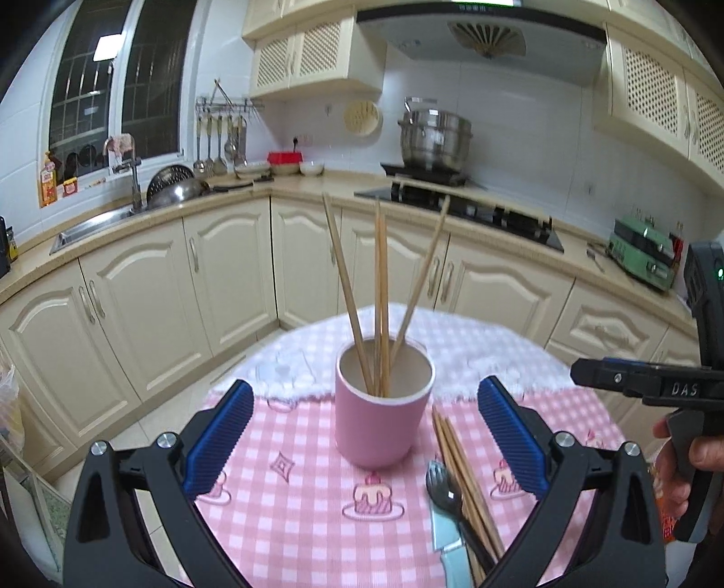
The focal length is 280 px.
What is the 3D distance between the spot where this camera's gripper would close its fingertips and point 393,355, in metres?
0.117

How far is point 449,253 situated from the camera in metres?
0.825

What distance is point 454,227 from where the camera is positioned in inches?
30.55

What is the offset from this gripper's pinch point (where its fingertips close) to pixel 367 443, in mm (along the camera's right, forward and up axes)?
(3, 85, -84)

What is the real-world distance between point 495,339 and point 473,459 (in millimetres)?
233

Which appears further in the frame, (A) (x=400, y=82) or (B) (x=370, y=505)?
(A) (x=400, y=82)

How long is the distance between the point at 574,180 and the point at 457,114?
2.078ft

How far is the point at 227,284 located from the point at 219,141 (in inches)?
36.06

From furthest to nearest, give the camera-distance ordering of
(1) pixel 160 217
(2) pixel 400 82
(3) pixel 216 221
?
(2) pixel 400 82 → (3) pixel 216 221 → (1) pixel 160 217

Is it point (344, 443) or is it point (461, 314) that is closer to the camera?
point (344, 443)

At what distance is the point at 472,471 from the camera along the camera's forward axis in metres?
0.233

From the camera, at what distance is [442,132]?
2.800ft

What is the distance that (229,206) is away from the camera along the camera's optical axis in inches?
38.78

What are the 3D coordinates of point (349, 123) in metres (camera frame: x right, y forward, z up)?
(-0.087, 1.344, 1.015)

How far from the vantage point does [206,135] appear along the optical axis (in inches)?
46.74

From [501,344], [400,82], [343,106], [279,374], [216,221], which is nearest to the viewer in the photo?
[279,374]

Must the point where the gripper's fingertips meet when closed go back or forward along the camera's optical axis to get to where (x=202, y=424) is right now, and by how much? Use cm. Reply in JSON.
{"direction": "back", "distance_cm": 5.4}

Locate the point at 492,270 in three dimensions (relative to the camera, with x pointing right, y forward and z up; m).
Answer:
(0.381, 0.768, 0.096)

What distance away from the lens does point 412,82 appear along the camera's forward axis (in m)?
1.084

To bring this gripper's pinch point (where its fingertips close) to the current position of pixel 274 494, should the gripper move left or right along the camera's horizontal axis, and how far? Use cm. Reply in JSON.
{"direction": "left", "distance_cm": 8.3}

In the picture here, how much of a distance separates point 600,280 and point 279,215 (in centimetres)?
123.9

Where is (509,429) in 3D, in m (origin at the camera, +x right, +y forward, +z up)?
(0.051, 0.081, -0.045)

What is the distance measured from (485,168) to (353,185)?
0.638 metres

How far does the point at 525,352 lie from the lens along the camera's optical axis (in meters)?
0.406

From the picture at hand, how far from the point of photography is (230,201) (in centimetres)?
97.8

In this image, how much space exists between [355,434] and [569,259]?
0.760 m

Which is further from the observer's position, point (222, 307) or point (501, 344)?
point (222, 307)
